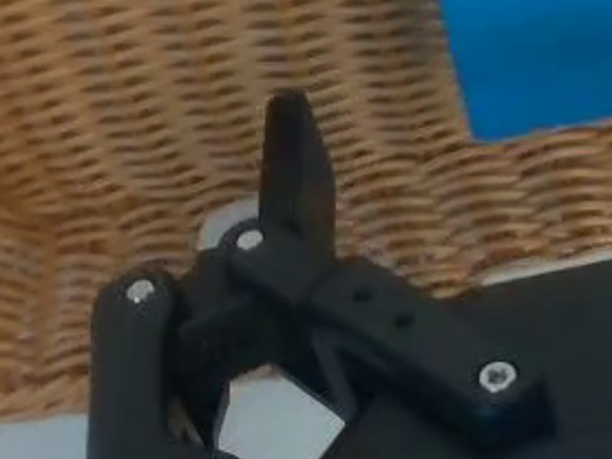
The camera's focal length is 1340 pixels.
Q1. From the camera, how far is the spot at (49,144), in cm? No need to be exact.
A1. 38

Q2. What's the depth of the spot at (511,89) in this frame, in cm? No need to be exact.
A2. 30

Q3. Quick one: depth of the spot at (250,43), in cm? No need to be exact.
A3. 36

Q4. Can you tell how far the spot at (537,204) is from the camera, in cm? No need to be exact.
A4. 38

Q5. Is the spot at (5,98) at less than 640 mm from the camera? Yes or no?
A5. yes

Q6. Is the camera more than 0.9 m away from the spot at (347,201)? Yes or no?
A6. no

